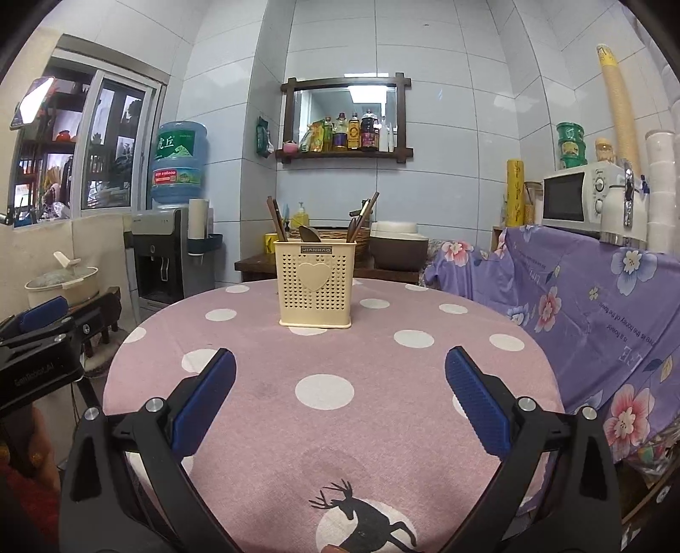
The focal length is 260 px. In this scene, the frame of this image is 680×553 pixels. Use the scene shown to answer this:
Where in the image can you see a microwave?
[582,196]

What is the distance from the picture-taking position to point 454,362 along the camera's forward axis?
0.10 metres

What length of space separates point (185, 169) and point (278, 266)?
2.857ft

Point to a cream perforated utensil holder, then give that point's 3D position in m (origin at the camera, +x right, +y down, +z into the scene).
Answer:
[315,286], at (-0.044, 0.020, 0.453)

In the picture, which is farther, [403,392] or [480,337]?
[480,337]

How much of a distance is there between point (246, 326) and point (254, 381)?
0.18 meters

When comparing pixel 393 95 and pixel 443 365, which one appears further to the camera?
pixel 393 95

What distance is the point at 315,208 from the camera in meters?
1.46

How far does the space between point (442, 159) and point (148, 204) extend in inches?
63.00

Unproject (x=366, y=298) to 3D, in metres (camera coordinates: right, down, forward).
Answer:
(0.065, 0.060, 0.646)

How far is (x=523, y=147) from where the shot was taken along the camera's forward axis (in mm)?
1119

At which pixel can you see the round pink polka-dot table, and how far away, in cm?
(361, 404), 26.6 cm

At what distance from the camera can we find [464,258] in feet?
3.00

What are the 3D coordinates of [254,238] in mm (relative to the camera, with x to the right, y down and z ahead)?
(-438, -185, 1278)

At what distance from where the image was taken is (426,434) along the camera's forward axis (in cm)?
21.3

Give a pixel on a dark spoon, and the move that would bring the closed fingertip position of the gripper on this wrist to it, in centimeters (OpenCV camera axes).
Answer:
[309,234], offset (-5.3, -10.4, 31.0)

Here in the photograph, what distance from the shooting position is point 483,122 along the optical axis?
3.857 ft

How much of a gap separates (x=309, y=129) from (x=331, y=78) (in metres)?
0.36

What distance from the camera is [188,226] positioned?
94.6 cm

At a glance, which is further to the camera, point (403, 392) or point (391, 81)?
point (391, 81)

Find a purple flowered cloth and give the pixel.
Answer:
(595, 306)

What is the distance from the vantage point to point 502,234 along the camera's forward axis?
1.11 metres
